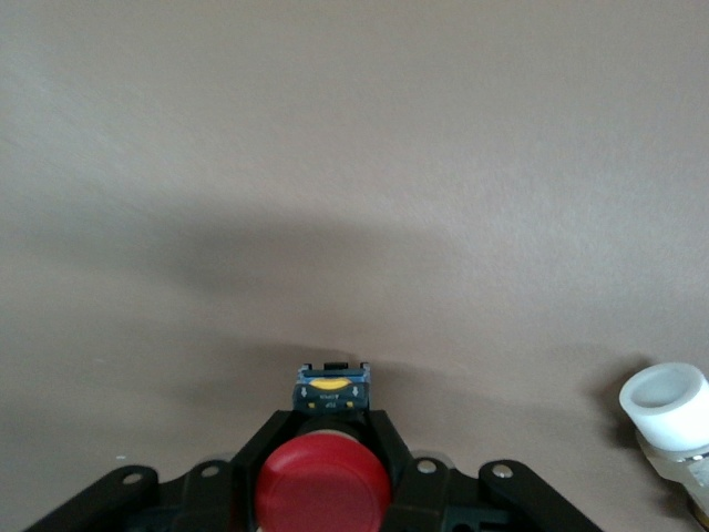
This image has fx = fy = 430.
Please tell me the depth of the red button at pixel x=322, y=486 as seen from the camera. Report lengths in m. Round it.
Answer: approx. 0.12 meters
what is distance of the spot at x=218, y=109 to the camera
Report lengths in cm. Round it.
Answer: approx. 20 centimeters
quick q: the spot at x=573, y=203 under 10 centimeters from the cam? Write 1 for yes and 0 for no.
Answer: 0
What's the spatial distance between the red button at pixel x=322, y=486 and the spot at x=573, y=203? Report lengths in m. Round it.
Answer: approx. 0.17 meters
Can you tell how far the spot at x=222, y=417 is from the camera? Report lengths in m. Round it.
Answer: approx. 0.22 meters
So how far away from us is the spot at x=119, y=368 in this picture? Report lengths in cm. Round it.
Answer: approx. 22 centimeters
